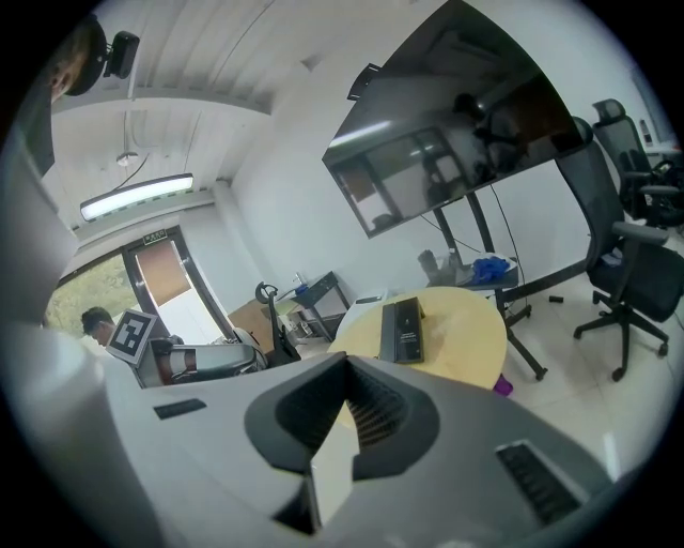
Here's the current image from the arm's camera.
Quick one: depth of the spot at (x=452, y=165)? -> 49.9 cm
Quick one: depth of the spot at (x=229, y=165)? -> 157.8 cm
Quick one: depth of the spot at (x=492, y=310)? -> 32.4 cm
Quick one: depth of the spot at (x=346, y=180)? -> 93.0 cm
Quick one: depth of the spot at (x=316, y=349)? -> 174.8 cm
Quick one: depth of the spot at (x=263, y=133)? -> 129.3 cm
